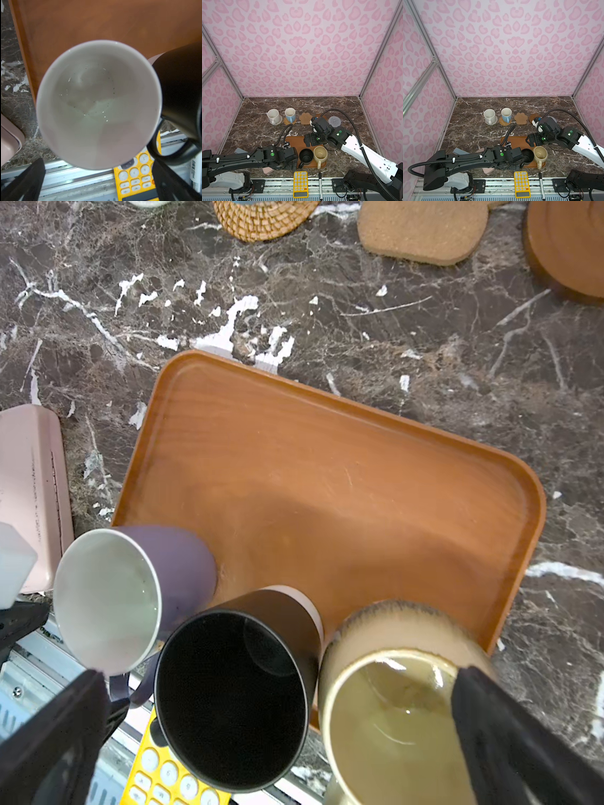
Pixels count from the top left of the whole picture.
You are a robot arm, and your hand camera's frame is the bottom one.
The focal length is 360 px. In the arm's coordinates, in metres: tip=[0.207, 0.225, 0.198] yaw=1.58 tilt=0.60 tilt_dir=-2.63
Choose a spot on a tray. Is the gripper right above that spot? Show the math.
Tray: at (323, 471)
Going straight down, the gripper lands at: (352, 568)
Offset right in the image ≈ -0.021 m
Offset up in the image ≈ 0.068 m
Image right, in the arm's axes = (cos(yaw), sin(yaw)) = (cos(1.58), sin(1.58)) = (-0.009, 1.000)
Image up, in the arm's axes = (-sin(yaw), cos(yaw)) = (-1.000, -0.009)
Move = offset right * image right + offset up * image up = -0.021 * (-0.009, 1.000) + 0.068 * (-1.000, -0.009) = (-0.068, -0.022) m
New position = tip + move = (0.207, 0.225) + (-0.068, -0.022) = (0.139, 0.203) m
Distance to move = sqrt((-0.068)^2 + (-0.022)^2) = 0.071 m
Lined up (within 0.02 m)? 0.071 >= 0.02, so no
